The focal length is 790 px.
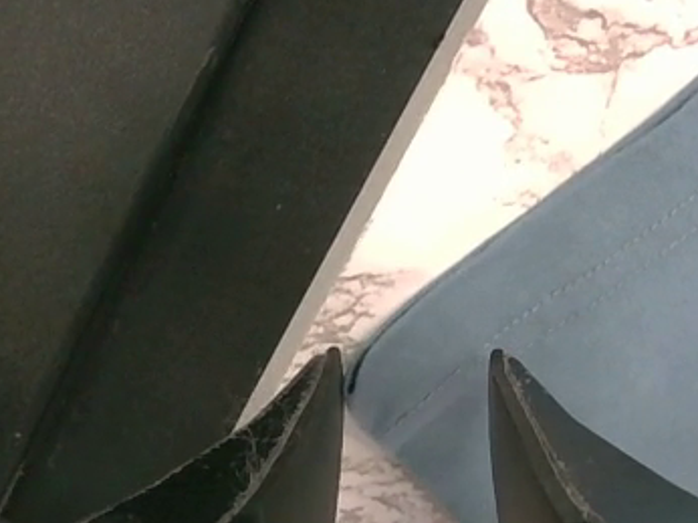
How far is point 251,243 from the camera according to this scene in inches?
5.80

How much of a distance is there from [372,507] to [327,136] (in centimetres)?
7.9

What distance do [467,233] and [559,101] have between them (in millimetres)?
31

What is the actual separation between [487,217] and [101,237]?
0.070 meters

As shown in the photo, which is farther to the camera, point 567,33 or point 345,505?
point 345,505

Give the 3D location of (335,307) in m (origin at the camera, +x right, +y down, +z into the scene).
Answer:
(-0.002, 0.009, 0.153)

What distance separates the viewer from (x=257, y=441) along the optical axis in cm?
10.6

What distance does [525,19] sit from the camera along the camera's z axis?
0.142m

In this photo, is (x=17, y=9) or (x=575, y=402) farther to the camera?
(x=575, y=402)

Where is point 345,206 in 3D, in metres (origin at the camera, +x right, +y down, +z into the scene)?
(0.000, -0.010, 0.148)

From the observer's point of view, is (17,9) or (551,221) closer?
(17,9)

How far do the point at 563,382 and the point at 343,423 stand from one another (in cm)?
4.7

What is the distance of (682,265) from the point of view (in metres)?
0.160

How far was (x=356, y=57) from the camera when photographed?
0.461 ft

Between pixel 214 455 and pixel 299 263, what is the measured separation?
0.055m

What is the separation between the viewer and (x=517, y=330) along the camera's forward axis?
159 millimetres

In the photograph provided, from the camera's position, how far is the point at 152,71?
5.31 inches

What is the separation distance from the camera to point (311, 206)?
14.7 cm

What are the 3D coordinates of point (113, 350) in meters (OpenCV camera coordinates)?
(-0.044, 0.017, 0.152)

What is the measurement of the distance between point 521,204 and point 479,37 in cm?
3.3

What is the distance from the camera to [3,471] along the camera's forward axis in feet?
0.494
